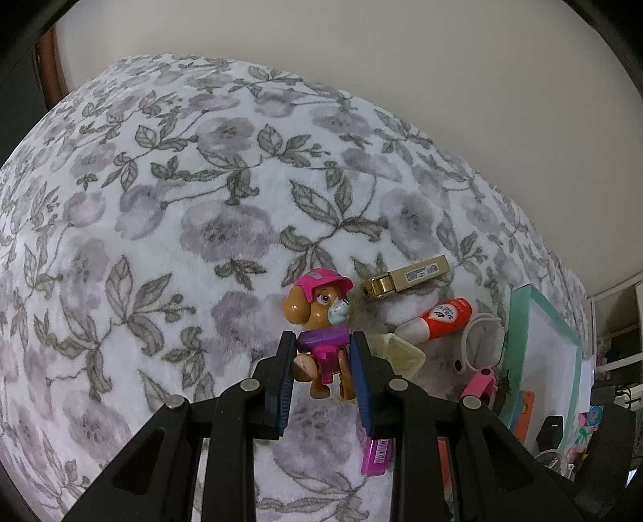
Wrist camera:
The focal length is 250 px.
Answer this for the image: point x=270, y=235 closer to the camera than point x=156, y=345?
no
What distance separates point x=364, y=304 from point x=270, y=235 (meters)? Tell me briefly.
roughly 0.09 m
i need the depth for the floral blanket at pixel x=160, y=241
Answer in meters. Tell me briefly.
Somewhere near 0.16 m.
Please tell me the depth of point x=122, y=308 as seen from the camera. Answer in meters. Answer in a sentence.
Its depth is about 0.13 m.
